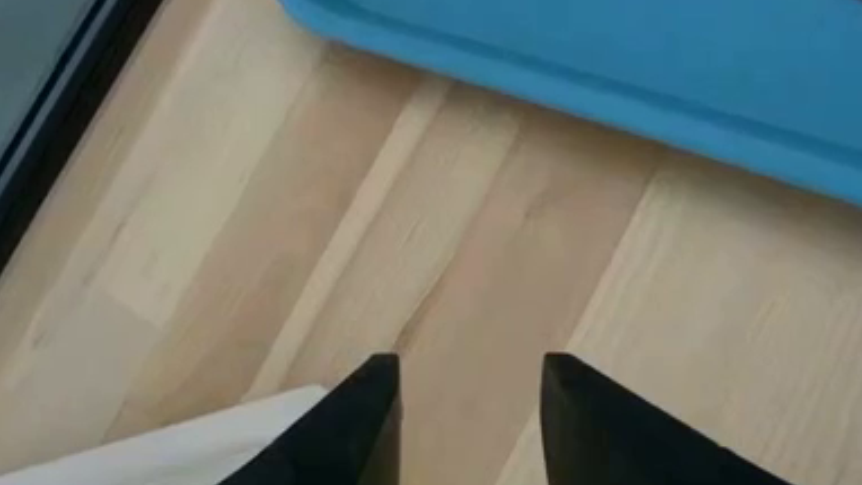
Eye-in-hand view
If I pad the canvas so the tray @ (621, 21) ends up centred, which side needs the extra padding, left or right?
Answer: Right.
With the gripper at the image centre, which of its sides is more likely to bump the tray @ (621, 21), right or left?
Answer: Right.
